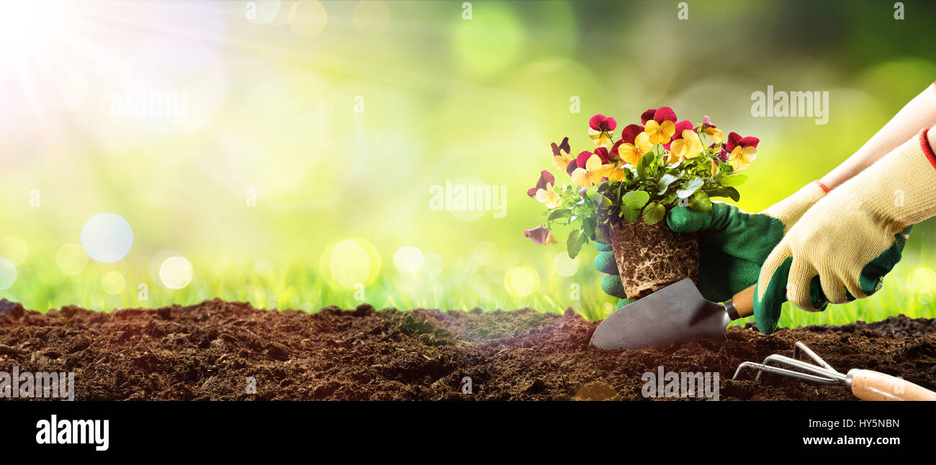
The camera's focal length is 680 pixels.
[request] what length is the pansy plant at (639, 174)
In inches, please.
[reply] ~8.1 inches.
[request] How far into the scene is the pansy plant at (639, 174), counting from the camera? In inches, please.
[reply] ~21.8 inches.
